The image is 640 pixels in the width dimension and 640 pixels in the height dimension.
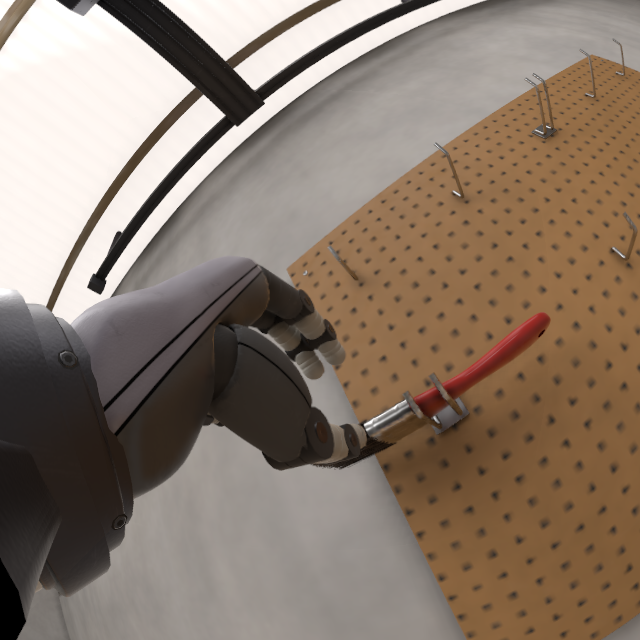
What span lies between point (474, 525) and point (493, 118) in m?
0.562

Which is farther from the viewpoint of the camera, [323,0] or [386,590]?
[323,0]

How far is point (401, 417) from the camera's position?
19.6 centimetres

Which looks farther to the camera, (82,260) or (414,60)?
(82,260)

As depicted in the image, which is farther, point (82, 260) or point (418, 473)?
point (82, 260)

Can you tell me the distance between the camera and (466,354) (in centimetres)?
25.7

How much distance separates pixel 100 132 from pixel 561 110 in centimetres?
142.8

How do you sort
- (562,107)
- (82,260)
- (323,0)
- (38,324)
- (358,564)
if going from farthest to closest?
(82,260) → (323,0) → (562,107) → (358,564) → (38,324)

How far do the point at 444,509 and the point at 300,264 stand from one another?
1.235 feet

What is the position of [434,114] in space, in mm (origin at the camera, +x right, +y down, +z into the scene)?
(234, -419, 464)

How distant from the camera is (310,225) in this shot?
0.513 metres

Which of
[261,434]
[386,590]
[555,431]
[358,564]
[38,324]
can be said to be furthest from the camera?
[358,564]

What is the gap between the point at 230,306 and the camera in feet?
0.285

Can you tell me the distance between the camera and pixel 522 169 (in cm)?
28.9

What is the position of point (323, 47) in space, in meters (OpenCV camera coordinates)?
(0.011, -0.885, 0.661)

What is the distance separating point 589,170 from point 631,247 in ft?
0.490

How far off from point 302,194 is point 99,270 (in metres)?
0.913

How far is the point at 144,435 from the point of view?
0.045 m

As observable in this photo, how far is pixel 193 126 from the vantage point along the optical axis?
3.087 ft

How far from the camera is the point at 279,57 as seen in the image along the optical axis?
84.1cm

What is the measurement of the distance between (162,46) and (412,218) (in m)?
0.875

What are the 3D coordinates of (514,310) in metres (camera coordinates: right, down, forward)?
(0.190, -0.009, 0.243)

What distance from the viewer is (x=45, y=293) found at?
109.5cm
